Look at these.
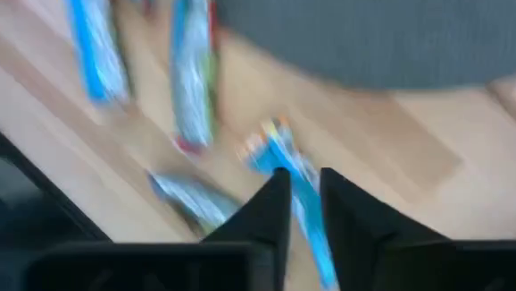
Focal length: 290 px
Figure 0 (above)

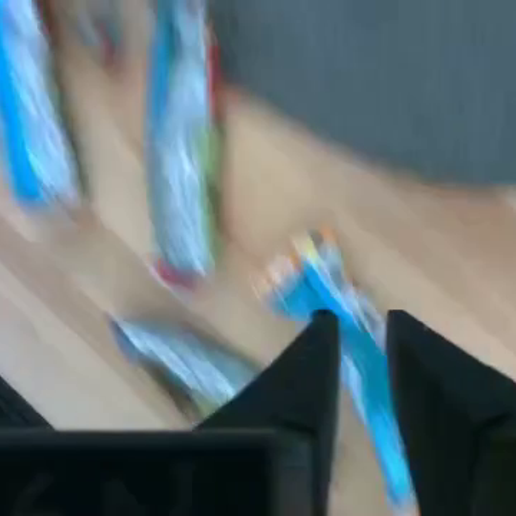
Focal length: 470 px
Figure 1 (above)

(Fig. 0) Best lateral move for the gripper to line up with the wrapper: left.
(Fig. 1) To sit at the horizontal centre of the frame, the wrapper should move right.
